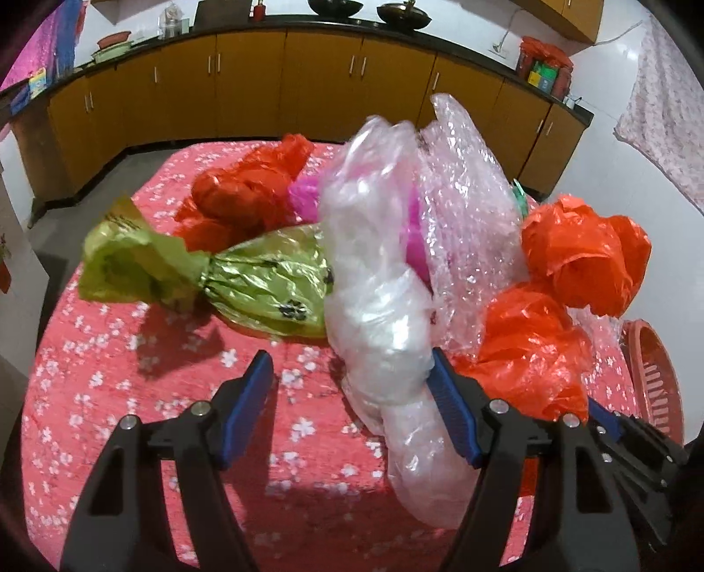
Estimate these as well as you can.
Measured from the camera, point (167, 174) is 0.241 metres away.
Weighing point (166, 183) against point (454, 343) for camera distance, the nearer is point (454, 343).
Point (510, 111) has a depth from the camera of 1.117 metres.
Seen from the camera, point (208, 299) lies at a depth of 0.143 metres.
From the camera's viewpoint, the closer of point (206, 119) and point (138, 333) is point (138, 333).
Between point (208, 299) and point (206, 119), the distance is 1.596 metres.
